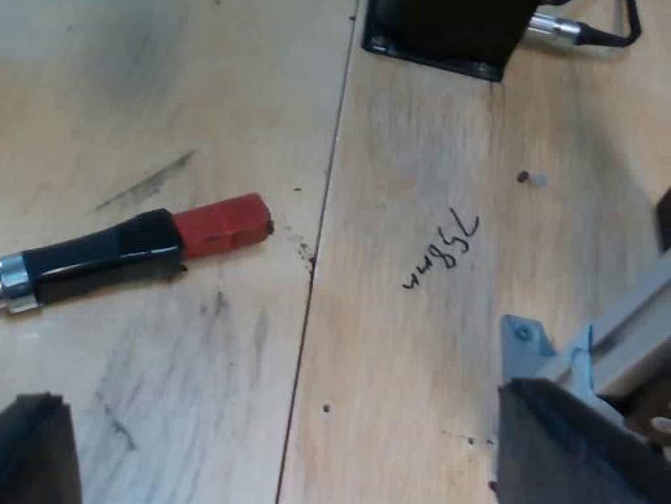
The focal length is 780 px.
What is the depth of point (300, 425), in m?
0.358
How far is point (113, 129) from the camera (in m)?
0.435
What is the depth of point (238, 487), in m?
0.337
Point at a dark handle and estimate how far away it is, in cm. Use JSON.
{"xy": [142, 247], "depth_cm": 36.3}
